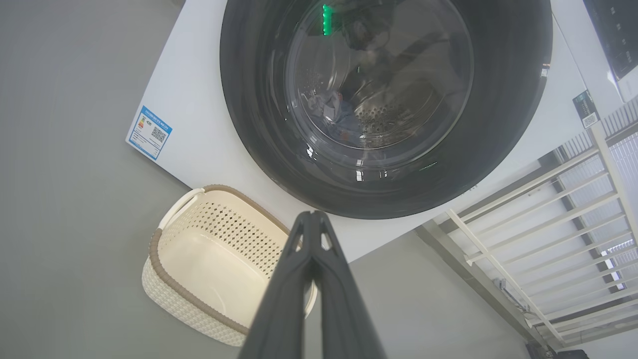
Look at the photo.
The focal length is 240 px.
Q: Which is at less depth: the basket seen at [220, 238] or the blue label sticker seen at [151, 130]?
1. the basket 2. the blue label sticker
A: 2
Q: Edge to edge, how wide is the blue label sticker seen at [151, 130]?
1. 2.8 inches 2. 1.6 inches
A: 1
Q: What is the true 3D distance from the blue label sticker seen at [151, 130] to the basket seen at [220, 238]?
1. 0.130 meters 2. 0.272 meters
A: 2
